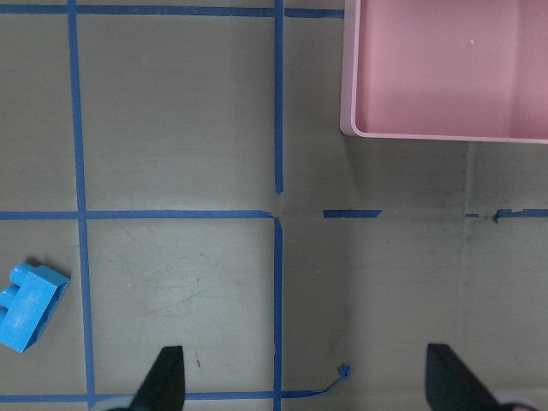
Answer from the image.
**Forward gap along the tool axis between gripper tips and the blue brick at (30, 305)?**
29.4 centimeters from the fingertips.

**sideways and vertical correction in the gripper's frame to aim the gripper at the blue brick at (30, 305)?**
Move the gripper 30.4 centimeters to the left and 9.2 centimeters down.

